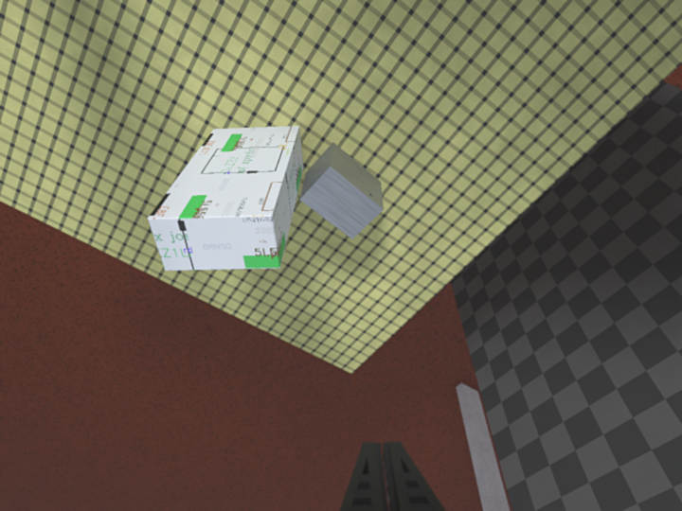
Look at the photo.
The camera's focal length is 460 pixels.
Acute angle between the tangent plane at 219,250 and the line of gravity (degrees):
90
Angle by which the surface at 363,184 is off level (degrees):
90
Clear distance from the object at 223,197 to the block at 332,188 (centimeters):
0.5
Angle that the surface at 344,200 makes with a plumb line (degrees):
90
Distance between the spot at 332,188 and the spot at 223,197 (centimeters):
13.0
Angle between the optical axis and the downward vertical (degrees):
35
